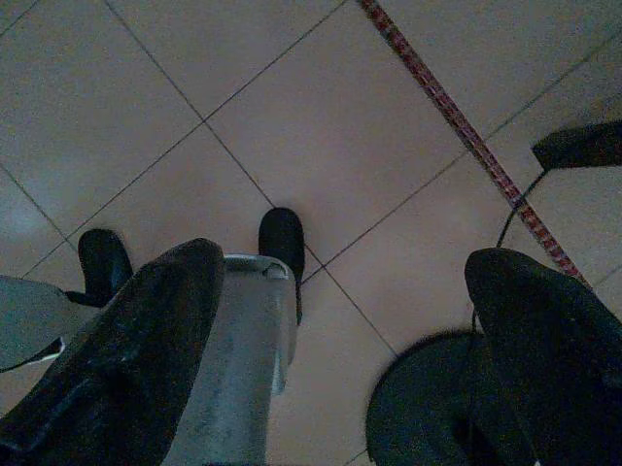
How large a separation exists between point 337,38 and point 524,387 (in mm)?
609

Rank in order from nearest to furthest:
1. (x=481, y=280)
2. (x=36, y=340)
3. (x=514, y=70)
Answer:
(x=481, y=280)
(x=36, y=340)
(x=514, y=70)

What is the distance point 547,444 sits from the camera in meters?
0.070

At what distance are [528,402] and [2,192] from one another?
78.6 centimetres

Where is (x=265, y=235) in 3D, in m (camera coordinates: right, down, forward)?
(-0.071, 0.013, 0.632)

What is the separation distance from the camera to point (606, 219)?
2.049 ft

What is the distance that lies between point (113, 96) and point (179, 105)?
4.13 inches

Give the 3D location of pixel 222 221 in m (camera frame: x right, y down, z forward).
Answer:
(-0.145, -0.009, 0.646)

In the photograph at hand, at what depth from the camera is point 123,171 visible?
631 mm

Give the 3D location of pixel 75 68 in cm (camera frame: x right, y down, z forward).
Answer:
(-36.7, -24.8, 61.1)

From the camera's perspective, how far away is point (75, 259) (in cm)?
65.5

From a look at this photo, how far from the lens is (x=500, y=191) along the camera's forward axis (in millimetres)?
625

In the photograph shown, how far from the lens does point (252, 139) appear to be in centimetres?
61.9

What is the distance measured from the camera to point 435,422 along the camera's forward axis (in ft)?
2.157

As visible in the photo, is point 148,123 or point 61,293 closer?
point 61,293

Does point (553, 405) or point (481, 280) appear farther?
point (481, 280)

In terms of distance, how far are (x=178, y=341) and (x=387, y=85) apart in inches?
23.57

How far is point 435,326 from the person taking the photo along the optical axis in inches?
25.77

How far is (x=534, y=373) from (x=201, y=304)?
0.222 feet

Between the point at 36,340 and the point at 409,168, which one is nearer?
the point at 36,340

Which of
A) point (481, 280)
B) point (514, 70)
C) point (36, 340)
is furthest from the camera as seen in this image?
point (514, 70)

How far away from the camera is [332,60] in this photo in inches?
23.60

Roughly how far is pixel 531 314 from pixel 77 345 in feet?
0.262
